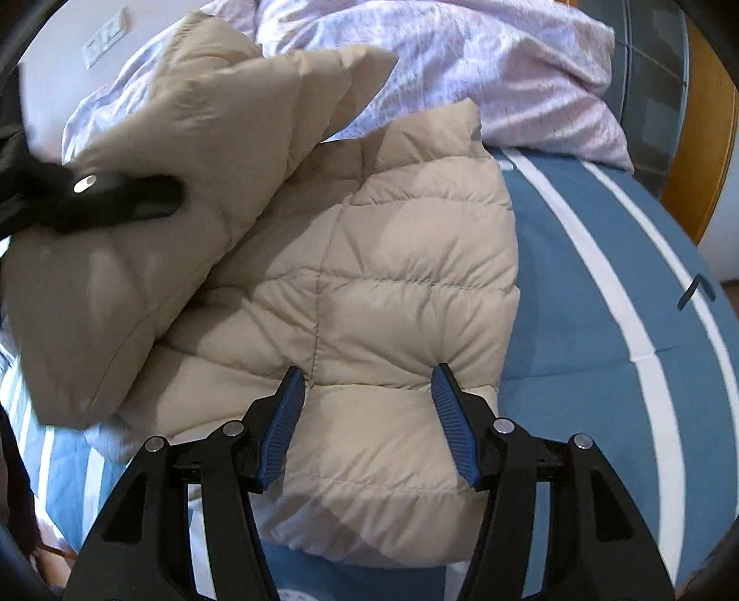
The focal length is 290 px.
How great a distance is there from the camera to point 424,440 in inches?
3.51

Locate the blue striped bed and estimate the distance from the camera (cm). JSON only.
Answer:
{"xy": [601, 324], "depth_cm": 13.9}

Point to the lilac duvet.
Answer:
[485, 60]

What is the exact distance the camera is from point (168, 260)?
83mm

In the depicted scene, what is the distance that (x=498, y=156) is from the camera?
30.3 cm

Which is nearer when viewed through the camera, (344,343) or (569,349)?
(344,343)

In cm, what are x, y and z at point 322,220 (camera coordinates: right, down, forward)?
(-2.2, -3.8, 13.4)

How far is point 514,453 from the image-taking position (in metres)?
0.058

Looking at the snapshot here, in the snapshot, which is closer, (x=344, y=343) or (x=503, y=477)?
(x=503, y=477)

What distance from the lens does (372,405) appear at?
105 millimetres

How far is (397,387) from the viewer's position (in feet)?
0.377

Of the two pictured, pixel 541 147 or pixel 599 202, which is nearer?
pixel 599 202

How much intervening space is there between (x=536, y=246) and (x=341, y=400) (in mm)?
182

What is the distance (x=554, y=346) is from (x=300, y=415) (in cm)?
13.9

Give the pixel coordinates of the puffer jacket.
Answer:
[397, 287]

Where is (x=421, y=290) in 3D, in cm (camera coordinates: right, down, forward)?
(2.1, -0.3, 11.1)

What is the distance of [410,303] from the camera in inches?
4.32

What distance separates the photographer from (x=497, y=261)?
0.109 meters

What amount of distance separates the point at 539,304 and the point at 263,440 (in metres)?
0.167

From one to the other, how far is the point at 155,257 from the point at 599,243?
11.66 inches
